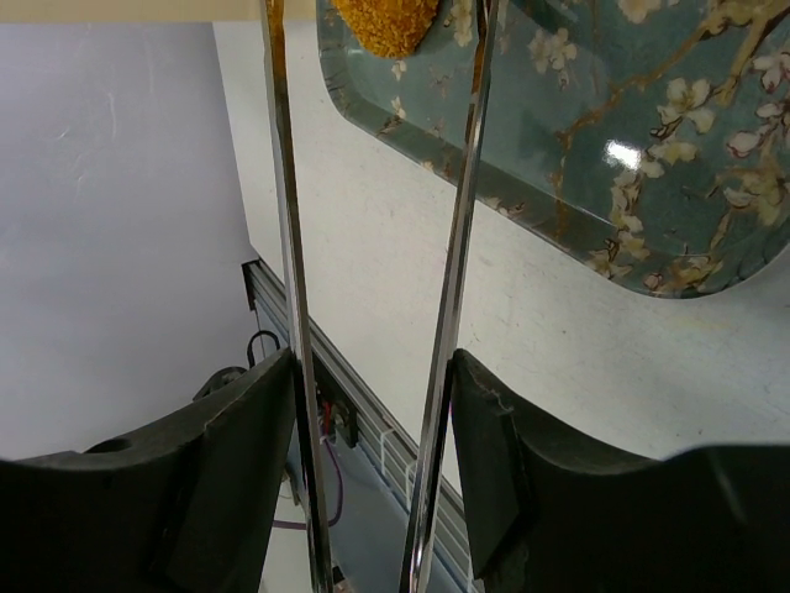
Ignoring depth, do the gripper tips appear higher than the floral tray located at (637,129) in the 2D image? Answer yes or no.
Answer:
no
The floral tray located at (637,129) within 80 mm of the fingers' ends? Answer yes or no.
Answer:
no
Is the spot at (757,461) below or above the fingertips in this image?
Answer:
below
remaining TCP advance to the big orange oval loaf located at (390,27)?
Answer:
6.8 in
